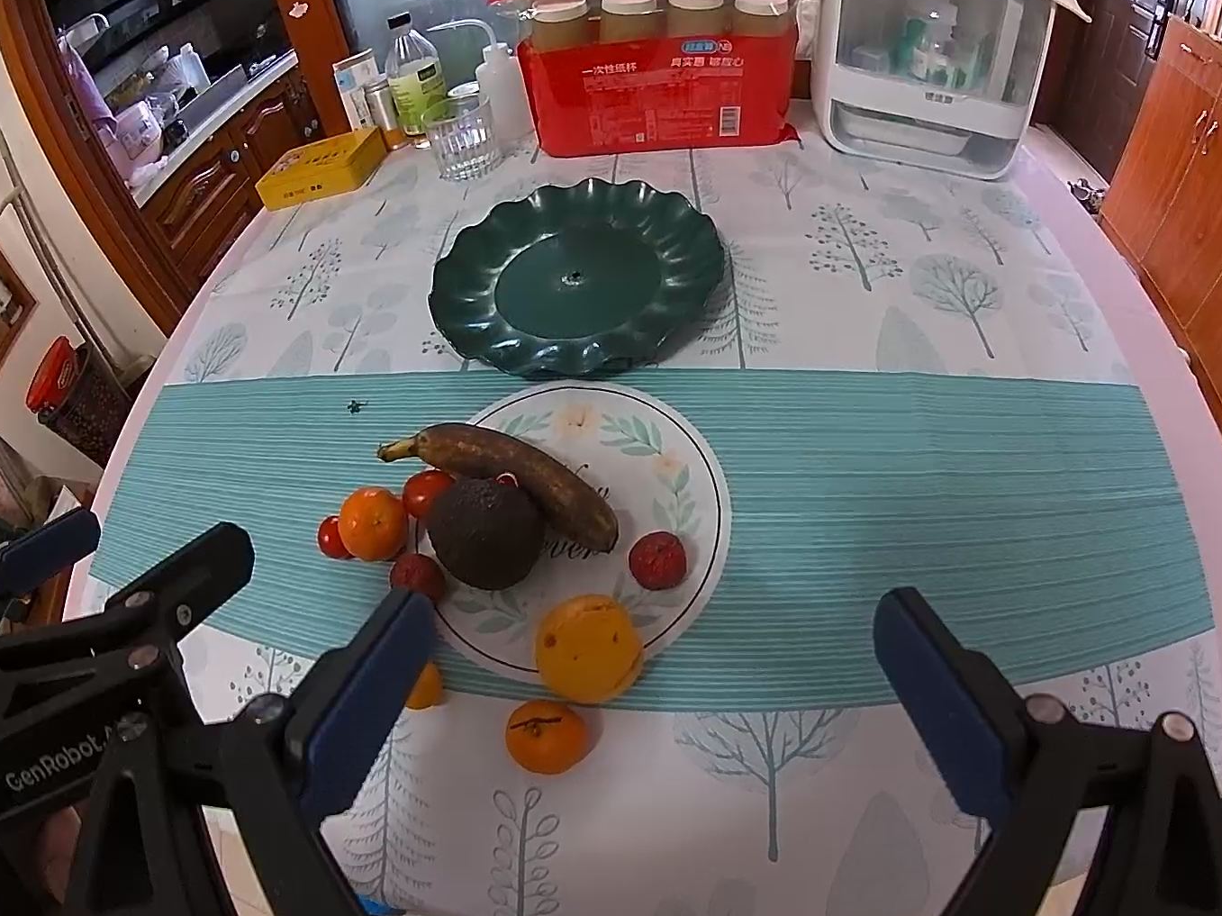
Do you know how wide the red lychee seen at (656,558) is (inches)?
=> 1.3 inches or so.
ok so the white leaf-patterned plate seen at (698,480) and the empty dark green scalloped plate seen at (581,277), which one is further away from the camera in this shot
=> The empty dark green scalloped plate is the more distant one.
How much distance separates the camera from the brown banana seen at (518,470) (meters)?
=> About 0.314 meters.
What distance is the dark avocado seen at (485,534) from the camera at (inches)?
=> 10.8 inches.
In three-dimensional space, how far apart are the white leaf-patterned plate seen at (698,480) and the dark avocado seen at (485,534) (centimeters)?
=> They're about 13.5 centimeters apart.
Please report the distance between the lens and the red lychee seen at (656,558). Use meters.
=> Approximately 0.288 meters.
